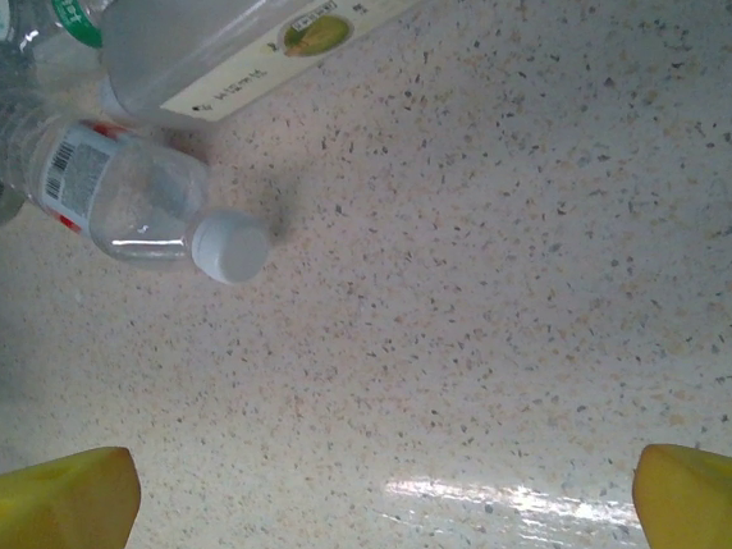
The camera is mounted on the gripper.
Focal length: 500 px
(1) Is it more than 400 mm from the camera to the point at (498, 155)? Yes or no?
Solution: No.
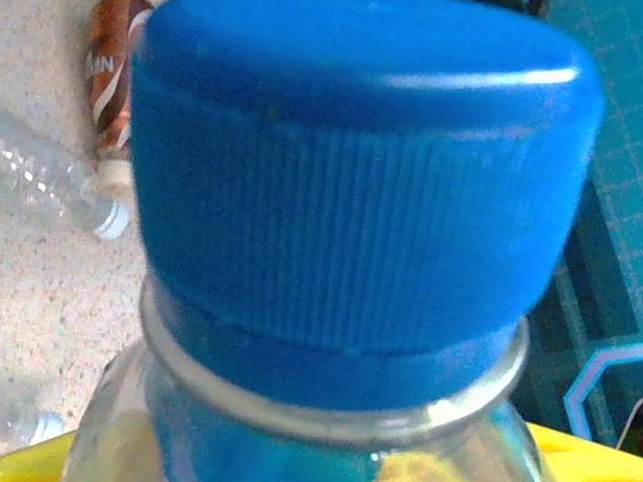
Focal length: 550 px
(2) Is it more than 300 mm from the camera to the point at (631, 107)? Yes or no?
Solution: Yes.
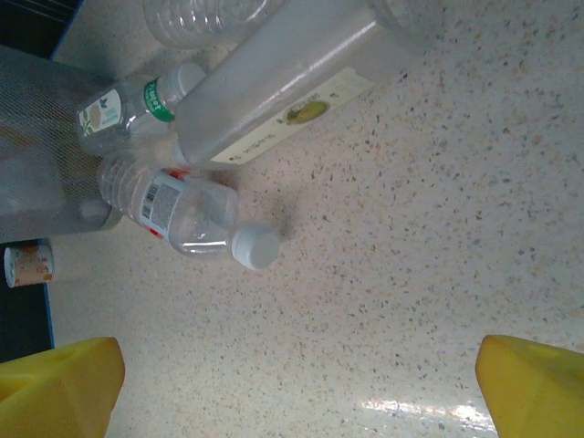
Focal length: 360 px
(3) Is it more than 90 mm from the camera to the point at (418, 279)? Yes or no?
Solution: Yes.
